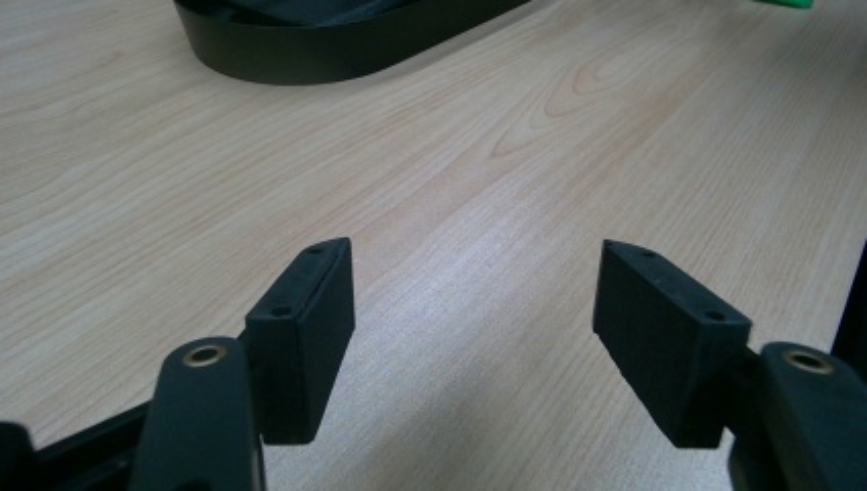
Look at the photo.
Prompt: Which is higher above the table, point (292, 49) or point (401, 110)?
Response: Point (292, 49) is higher.

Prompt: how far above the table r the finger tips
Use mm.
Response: The tips are 36 millimeters up.

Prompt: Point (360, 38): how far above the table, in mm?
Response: Its height is 21 millimeters.

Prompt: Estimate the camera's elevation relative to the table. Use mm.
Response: The camera is at 125 millimeters.

